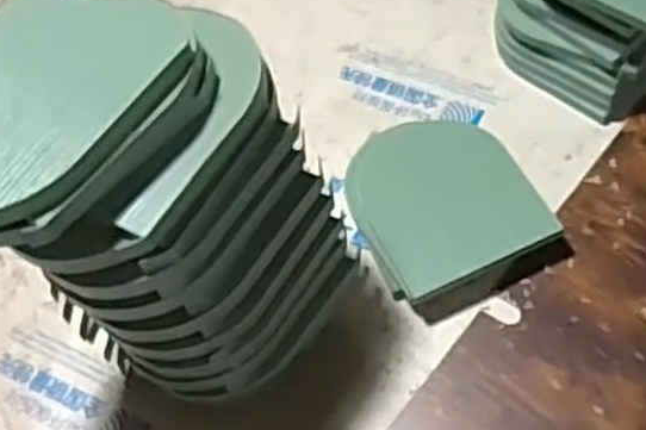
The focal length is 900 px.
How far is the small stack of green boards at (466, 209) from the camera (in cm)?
82.9
